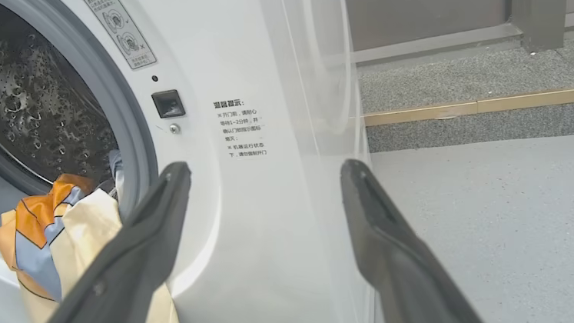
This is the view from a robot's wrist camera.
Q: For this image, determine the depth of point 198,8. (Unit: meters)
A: Around 0.225 m.
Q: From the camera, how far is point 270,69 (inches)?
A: That's 9.5 in.
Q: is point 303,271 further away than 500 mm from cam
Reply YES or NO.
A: NO
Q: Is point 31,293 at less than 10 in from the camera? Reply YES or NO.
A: NO
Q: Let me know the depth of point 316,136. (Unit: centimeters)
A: It's about 32.5 cm away.
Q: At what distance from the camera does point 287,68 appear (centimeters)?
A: Point 287,68 sits about 25.9 cm away.
